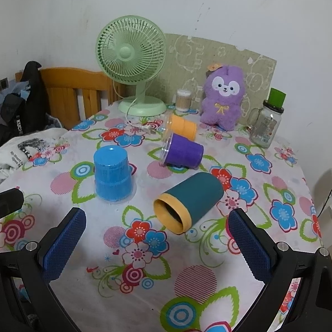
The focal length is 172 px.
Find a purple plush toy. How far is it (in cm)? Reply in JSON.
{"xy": [223, 96], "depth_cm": 48.2}
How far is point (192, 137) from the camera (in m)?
0.420
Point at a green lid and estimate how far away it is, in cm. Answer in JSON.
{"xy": [277, 97], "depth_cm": 38.0}
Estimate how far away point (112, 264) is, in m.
0.198
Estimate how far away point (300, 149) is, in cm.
53.8
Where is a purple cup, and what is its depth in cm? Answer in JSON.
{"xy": [183, 152], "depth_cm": 32.8}
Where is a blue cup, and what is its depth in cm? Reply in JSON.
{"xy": [112, 171], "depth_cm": 24.4}
